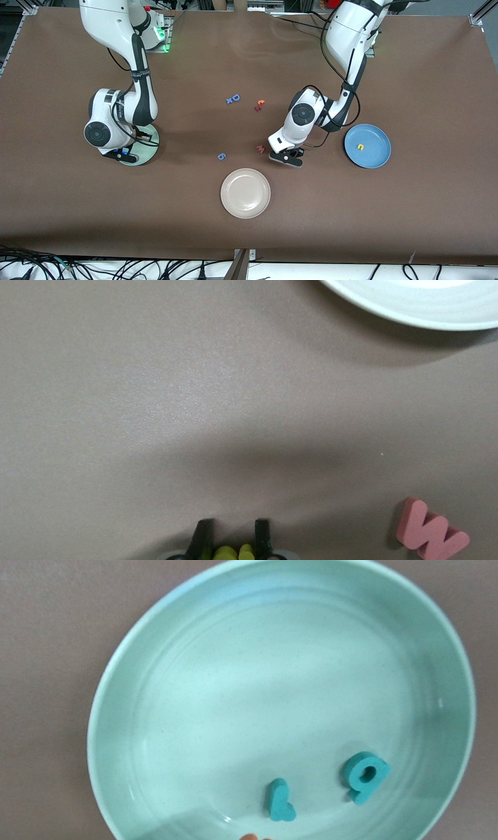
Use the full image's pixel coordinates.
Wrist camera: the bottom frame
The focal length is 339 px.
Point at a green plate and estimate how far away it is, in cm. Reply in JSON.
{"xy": [172, 665], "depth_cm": 16.0}
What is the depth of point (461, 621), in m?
0.185
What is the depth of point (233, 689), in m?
0.174
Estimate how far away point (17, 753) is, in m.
0.171
